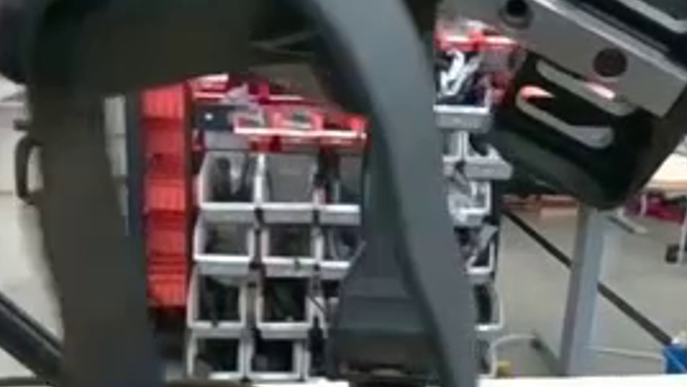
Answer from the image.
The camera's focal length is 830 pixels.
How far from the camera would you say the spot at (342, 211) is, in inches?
Roughly 84.9 inches
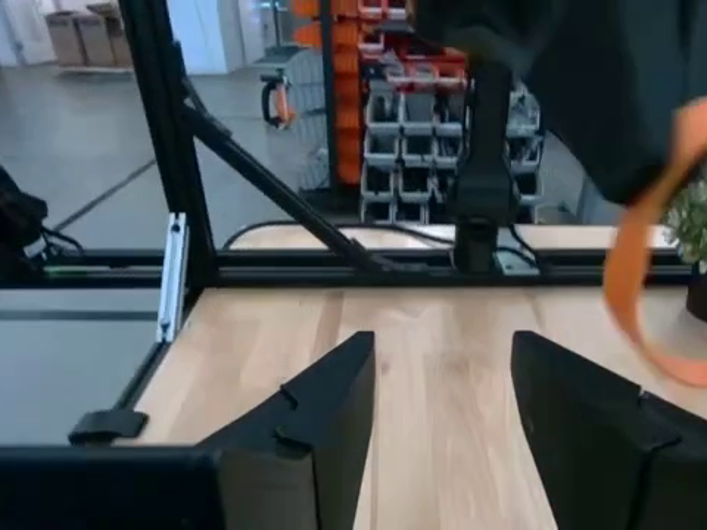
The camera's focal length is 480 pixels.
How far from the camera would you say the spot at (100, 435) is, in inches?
Roughly 17.0 inches
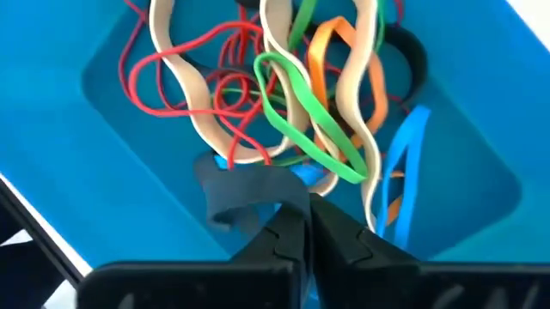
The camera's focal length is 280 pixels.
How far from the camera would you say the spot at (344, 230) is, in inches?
Roughly 2.8 inches
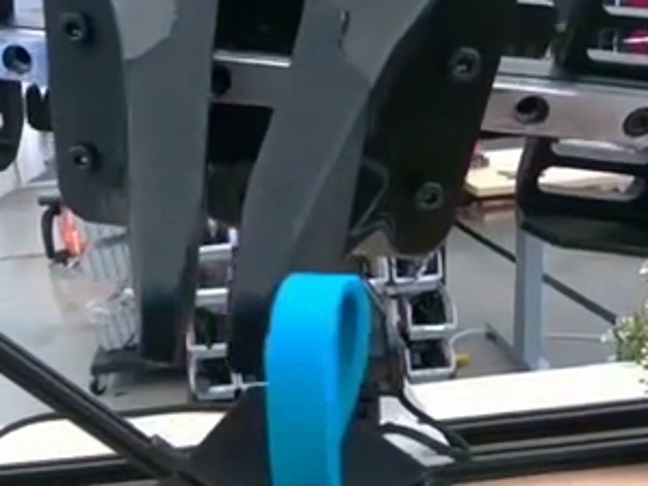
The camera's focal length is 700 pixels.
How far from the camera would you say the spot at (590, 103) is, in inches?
Roughly 5.5 inches
